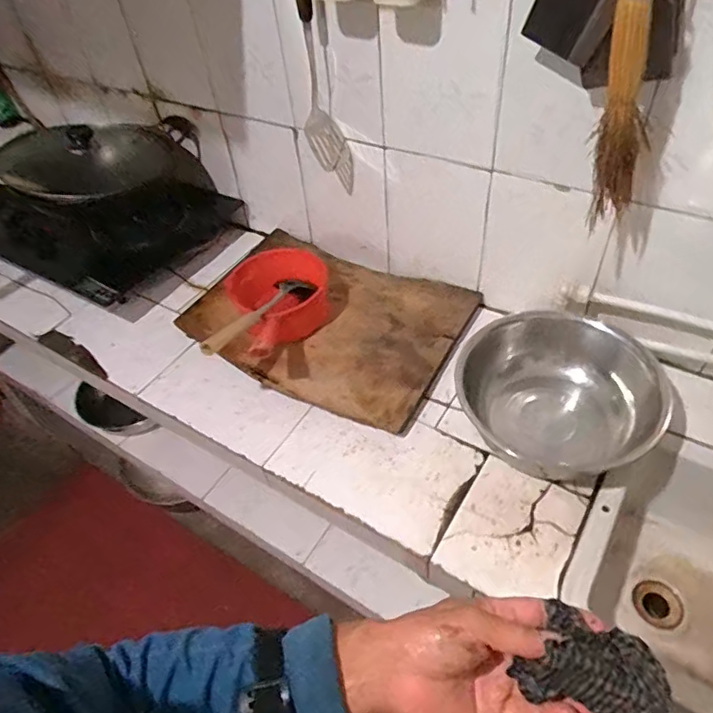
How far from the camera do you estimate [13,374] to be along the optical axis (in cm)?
173.3

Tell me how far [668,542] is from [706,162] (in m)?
0.607

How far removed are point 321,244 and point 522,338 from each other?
557 mm

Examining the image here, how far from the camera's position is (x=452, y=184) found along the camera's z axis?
101.7cm

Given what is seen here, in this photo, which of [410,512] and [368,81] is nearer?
[410,512]

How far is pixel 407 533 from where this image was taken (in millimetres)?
810

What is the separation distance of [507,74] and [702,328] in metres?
0.506

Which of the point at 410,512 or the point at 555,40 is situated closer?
the point at 555,40

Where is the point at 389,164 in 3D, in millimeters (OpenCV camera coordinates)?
(64, -369, 1053)

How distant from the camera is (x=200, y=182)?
139.8cm

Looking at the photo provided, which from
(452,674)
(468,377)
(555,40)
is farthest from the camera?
(468,377)

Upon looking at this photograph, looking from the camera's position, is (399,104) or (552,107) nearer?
(552,107)

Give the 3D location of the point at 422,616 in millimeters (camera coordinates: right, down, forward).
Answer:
(49, 196, 414)

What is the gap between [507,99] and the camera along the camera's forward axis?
82.8cm

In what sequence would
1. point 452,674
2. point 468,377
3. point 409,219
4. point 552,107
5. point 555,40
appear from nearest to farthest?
point 452,674
point 555,40
point 552,107
point 468,377
point 409,219

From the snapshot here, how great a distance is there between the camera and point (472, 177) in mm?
969

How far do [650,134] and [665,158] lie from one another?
0.040 m

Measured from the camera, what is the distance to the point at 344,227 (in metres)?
1.230

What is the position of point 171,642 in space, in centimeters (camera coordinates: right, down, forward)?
(-14.1, 21.8, 41.9)

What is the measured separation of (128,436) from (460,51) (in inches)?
48.82

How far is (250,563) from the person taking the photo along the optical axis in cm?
154.7

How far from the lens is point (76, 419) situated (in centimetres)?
161.1

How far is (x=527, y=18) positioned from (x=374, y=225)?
54.1 centimetres
